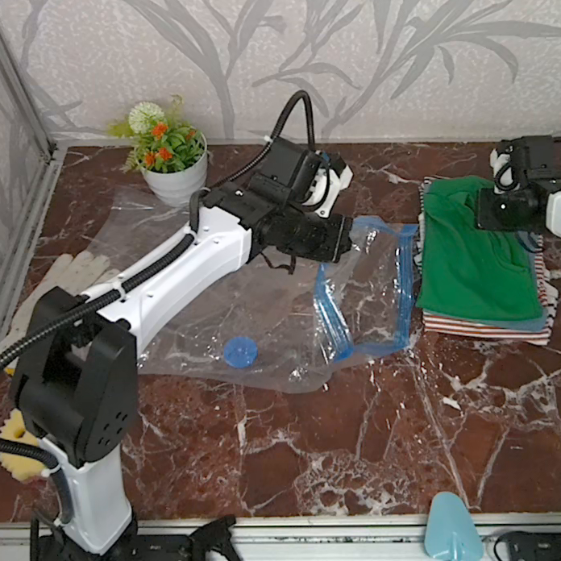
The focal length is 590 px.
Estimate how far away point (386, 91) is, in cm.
118.2
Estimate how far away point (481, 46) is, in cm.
110.6
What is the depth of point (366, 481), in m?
0.82
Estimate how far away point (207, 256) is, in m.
0.58
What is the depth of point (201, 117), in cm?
122.7
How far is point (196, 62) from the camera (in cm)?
112.5
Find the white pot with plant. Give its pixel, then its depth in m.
(171, 156), 1.012 m
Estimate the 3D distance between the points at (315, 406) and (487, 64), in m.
0.70
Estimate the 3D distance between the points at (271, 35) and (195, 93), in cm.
20.3
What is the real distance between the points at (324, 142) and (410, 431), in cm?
60.9
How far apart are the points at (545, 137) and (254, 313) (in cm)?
53.0
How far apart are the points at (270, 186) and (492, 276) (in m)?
0.46
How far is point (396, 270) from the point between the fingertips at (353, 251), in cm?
13.6
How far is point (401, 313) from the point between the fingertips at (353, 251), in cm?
16.8
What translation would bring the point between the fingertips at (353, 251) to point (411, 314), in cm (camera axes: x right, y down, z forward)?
10.0, 10.9, 8.3
